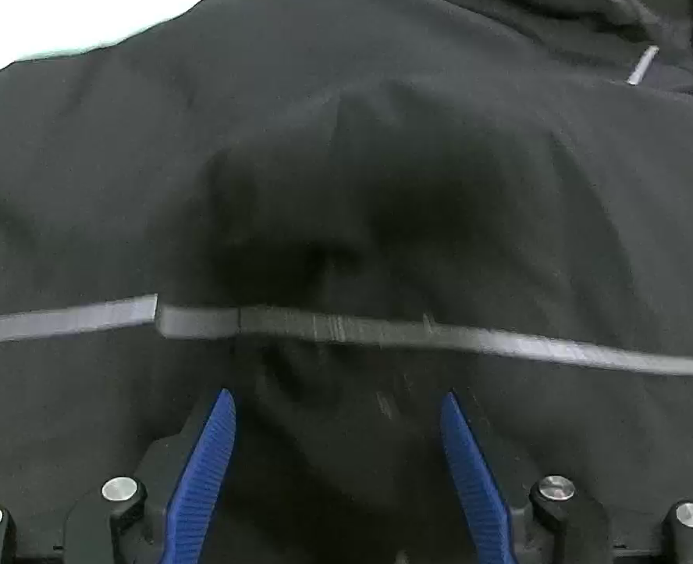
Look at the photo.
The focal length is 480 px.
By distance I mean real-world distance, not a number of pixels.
measured distance the spot at column 150, row 248 to the spot at column 134, row 101: 62 millimetres
the spot at column 18, row 533 depth from viewpoint: 64 millimetres
depth reading for the spot at column 601, row 198: 140 millimetres
distance from the spot at column 673, row 208 to the spot at column 601, row 198: 41 millimetres
the spot at column 387, row 226 → the spot at column 18, row 533 length: 125 millimetres
